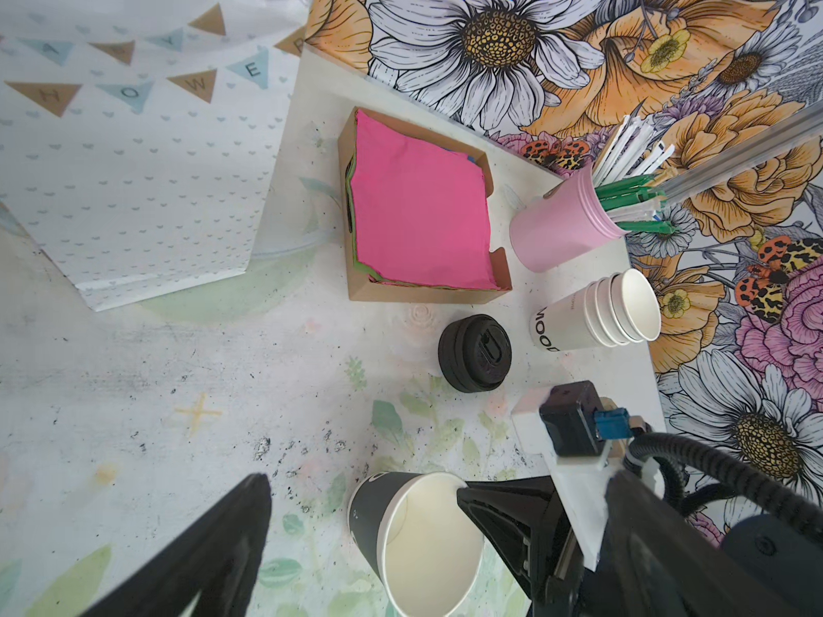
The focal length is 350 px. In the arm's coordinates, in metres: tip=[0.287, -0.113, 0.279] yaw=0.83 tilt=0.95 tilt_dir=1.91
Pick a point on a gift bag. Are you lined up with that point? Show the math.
Gift bag: pixel (119, 160)
Where the gripper would land, going straight down: (276, 447)
Error right in the image: about -0.109 m
Error up in the image: about 0.124 m
Image right, in the arm's axes = (cos(yaw), sin(yaw)) = (cos(0.83), sin(0.83)) = (0.675, 0.738)
Image up, in the arm's axes = (-sin(yaw), cos(yaw)) = (-0.738, 0.675)
Move = error right * image right + error up * image up = -0.109 * (0.675, 0.738) + 0.124 * (-0.738, 0.675) = (-0.165, 0.003) m
Goal = tip + move = (0.287, -0.113) + (-0.165, 0.003) = (0.122, -0.110) m
Length of the move = sqrt((-0.165)^2 + 0.003^2) = 0.165 m
Lined up (within 0.02 m)? 0.165 >= 0.02, so no
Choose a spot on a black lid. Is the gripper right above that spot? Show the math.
Black lid: pixel (475, 352)
Where the gripper would land, going straight down: (276, 447)
Error right in the image: about 0.198 m
Error up in the image: about 0.094 m
Image right, in the arm's axes = (cos(yaw), sin(yaw)) = (cos(0.83), sin(0.83)) = (0.675, 0.738)
Image up, in the arm's axes = (-sin(yaw), cos(yaw)) = (-0.738, 0.675)
Move = error right * image right + error up * image up = 0.198 * (0.675, 0.738) + 0.094 * (-0.738, 0.675) = (0.064, 0.210) m
Goal = tip + move = (0.287, -0.113) + (0.064, 0.210) = (0.351, 0.097) m
Length of the move = sqrt(0.064^2 + 0.210^2) = 0.220 m
Lined up (within 0.02 m)? 0.220 >= 0.02, so no
